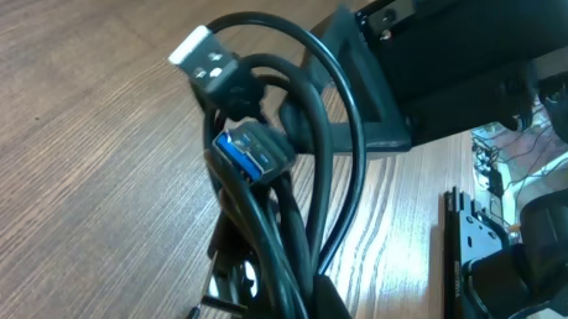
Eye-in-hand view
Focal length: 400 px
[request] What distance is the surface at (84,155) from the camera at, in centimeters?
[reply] About 31.3 cm.
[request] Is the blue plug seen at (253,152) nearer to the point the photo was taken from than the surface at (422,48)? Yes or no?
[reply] Yes.
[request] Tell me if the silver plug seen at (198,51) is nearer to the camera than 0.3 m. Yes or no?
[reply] Yes.
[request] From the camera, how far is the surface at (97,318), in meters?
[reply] About 0.256 m.
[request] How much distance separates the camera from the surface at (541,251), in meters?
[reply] About 0.324 m.
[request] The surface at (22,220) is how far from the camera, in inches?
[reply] About 10.5 in.
